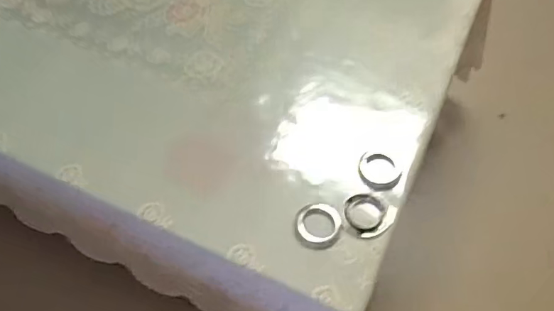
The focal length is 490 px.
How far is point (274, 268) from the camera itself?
0.624m

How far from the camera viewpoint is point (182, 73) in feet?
2.753

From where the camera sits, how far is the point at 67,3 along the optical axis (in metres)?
0.938

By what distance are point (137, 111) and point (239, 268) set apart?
1.073 feet

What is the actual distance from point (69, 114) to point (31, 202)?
0.201 metres

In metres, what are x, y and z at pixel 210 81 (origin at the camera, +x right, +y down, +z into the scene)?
(-0.111, -0.124, 0.820)

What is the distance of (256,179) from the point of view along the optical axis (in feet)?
2.594

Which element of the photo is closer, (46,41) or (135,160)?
(135,160)

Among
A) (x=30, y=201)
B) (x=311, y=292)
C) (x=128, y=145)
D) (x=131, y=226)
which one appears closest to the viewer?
(x=311, y=292)

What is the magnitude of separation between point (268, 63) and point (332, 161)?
20.5cm

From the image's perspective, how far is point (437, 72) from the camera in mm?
1133

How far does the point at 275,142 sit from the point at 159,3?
0.383 meters

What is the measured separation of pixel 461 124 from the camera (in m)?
1.327

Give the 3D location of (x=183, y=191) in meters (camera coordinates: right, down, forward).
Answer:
(-0.149, 0.057, 0.779)

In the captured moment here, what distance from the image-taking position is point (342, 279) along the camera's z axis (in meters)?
0.615

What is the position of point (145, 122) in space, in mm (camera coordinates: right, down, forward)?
(-213, -54, 797)

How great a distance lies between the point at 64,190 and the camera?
0.735m

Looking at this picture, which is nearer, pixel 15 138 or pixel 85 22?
pixel 15 138

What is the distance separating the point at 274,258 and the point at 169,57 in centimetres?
42.0

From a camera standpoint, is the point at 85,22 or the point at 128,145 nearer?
the point at 128,145

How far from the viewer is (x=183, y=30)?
0.896 m

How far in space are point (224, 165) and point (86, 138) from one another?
221 millimetres

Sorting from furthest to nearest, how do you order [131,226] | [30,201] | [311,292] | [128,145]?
[30,201], [128,145], [131,226], [311,292]
